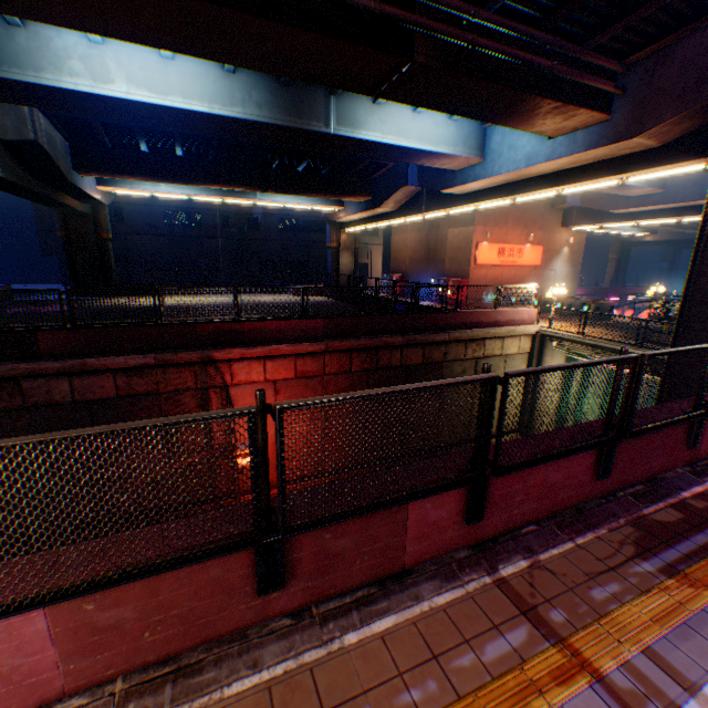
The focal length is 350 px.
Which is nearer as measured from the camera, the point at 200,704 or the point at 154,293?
the point at 200,704

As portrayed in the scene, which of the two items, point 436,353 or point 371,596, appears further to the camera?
point 436,353

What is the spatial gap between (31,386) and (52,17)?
936cm

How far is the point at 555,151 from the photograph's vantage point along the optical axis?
1265cm

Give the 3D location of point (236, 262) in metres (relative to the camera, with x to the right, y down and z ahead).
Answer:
(-14.87, -11.52, 44.69)

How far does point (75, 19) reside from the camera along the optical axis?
275 inches

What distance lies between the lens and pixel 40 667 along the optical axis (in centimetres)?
259

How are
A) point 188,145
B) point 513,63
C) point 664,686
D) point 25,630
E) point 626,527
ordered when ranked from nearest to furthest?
point 25,630
point 664,686
point 626,527
point 513,63
point 188,145

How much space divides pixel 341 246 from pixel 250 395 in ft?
83.8

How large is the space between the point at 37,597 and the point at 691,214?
30981 mm

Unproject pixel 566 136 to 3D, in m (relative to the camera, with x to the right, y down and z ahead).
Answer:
(7.36, -7.52, 12.24)

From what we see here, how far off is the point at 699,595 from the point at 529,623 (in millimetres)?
1968

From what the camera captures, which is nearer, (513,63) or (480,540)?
(480,540)

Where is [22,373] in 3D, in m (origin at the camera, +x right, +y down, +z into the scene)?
(-9.80, 0.57, 10.47)

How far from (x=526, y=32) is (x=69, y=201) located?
2605 centimetres

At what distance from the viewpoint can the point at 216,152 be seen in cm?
2000

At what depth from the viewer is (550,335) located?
60.6 ft

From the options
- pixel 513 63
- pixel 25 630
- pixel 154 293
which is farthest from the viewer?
pixel 154 293

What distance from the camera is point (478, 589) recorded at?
12.2 ft

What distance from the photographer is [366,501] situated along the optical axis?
3.22 meters

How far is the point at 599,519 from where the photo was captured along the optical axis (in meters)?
4.77

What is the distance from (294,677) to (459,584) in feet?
6.03

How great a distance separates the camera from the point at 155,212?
3822 cm
